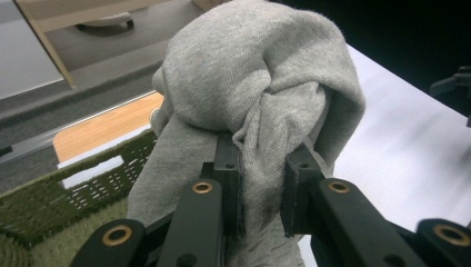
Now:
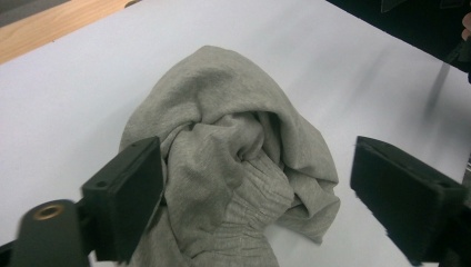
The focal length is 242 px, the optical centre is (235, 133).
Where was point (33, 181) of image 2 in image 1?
hidden
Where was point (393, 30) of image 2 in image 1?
[447, 102]
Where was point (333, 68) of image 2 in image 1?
[398, 121]
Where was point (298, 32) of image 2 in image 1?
[375, 95]
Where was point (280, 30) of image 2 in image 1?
[364, 92]
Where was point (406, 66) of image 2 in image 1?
[452, 127]
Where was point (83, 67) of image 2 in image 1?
hidden
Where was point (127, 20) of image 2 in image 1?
hidden
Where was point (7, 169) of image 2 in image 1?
hidden
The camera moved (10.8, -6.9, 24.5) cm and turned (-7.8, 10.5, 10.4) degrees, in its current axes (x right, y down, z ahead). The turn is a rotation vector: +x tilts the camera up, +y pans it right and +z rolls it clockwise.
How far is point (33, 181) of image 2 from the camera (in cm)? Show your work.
Same point in image 1: hidden, so can't triangulate
Estimated depth ≈ 22.5 cm
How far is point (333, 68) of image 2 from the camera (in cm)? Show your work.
Same point in image 1: (398, 121)
Lens distortion: small
With the camera's turn undone = (398, 121) rotated by (7.8, -10.5, -10.4) degrees = (336, 67)
Shift in x = 336 - 333 = 3 px, too small to triangulate
Estimated depth ≈ 35.4 cm
